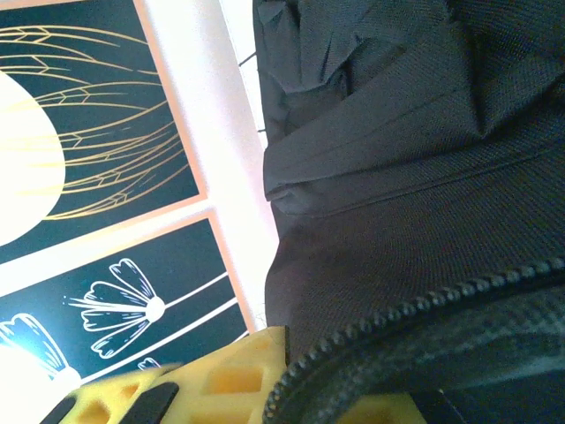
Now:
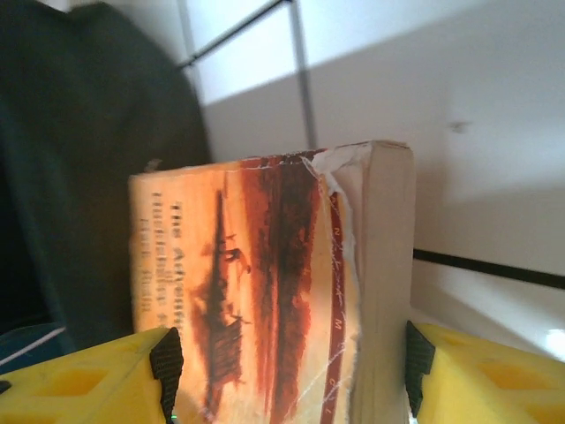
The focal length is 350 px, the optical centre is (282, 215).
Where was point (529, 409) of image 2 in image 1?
on the gripper
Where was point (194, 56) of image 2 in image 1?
out of view
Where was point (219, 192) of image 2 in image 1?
out of view
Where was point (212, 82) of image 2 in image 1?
out of view
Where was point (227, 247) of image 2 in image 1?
out of view
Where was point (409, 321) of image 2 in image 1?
on the gripper
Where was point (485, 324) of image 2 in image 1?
out of view
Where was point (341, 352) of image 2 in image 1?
out of view
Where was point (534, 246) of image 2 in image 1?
out of view
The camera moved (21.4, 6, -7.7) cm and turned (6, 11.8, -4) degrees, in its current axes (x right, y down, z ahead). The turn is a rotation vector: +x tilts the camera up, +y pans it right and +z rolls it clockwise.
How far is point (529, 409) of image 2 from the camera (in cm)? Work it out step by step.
Match in image 1: it moves with the camera, so can't triangulate
Depth by eye ≈ 5.6 cm
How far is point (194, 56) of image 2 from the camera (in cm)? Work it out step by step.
Match in image 1: out of view, so can't triangulate
Depth by eye ≈ 21.1 cm
